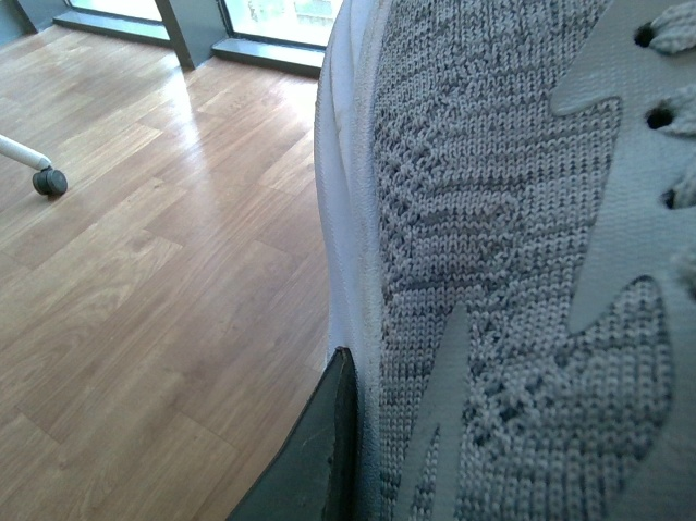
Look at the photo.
What's the depth of pixel (554, 275) in this frame? No need to be exact. Tell me briefly.
Approximately 0.07 m.
Work out how far pixel (184, 150) is from pixel (169, 442). No need to be exact. Tell me briefly.
Somewhere around 0.70 m.
Which is farther away in this picture, pixel (169, 442) or pixel (184, 150)? Tell me briefly.
Pixel (184, 150) lies farther out.
Identify whichever of pixel (593, 196) and pixel (76, 480) lies farther from the camera. Tell me briefly.
Pixel (76, 480) lies farther out.
Is pixel (576, 98) more distant from the camera than 0.04 m? (Y/N)
Y.
